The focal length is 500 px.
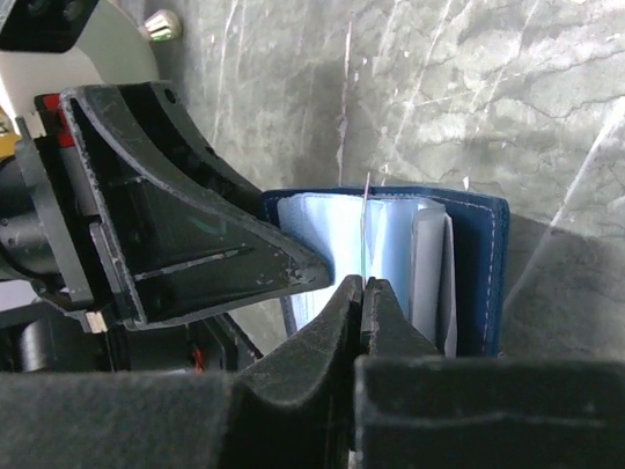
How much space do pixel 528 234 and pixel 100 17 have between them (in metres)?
0.384

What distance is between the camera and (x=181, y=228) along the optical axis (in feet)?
0.737

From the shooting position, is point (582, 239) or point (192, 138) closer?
point (582, 239)

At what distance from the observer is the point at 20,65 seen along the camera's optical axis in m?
0.211

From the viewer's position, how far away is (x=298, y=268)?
0.222m

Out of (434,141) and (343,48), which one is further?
(343,48)

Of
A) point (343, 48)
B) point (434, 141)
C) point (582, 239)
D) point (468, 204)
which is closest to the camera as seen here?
point (582, 239)

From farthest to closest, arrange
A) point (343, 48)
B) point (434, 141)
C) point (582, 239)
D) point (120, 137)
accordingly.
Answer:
1. point (343, 48)
2. point (120, 137)
3. point (434, 141)
4. point (582, 239)

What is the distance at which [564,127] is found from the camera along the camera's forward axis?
0.133 m

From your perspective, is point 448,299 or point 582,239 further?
point 448,299

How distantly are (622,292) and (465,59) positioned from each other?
0.298 ft

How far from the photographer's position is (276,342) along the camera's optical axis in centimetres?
34.2

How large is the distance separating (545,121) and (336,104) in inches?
4.78

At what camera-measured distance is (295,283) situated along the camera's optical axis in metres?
0.225

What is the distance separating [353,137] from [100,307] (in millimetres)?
129

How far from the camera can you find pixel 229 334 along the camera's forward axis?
42.1cm

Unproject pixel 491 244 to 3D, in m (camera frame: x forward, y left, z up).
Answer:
(0.146, -0.054, -0.003)

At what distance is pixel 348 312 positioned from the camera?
0.364ft

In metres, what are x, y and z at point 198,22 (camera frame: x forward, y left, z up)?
(0.414, 0.089, 0.169)

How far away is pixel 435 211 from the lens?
0.156 metres

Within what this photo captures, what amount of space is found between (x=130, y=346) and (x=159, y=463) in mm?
446

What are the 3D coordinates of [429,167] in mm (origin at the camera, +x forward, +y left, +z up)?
(187, -45, 26)

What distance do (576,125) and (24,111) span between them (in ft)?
0.651
